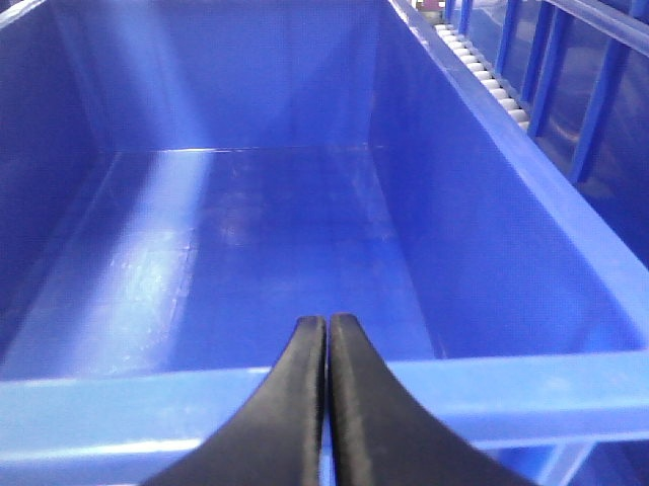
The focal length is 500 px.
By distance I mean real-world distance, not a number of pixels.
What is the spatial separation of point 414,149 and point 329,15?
19.8cm

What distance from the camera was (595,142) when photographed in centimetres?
47.7

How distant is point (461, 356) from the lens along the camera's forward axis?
296 mm

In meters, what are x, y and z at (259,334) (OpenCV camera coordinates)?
(-0.046, 0.077, 0.357)

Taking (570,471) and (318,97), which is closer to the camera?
(570,471)

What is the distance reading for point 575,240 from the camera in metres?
0.184

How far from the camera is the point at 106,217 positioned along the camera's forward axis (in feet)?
1.554

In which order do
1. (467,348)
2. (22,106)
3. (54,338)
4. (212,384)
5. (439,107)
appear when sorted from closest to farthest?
(212,384)
(467,348)
(439,107)
(54,338)
(22,106)

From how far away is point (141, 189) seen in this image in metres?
0.510

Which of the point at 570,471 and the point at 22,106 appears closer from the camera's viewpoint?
the point at 570,471

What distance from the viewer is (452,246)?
30.6 cm

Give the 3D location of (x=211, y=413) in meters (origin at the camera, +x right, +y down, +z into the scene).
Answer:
(-0.028, 0.046, 0.124)

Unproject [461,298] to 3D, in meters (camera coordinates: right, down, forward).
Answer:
(0.080, 0.042, 0.293)

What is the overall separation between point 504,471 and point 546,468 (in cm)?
13.0

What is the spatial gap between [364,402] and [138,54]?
511 millimetres

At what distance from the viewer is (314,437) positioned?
7.2cm

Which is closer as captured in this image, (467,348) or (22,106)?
(467,348)

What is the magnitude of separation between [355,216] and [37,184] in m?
0.277

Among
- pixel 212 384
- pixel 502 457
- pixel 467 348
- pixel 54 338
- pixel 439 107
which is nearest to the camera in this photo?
pixel 212 384

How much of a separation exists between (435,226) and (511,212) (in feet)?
0.354

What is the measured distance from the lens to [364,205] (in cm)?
48.7

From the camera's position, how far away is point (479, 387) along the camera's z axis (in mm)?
133

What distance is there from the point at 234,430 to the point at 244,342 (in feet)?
0.944
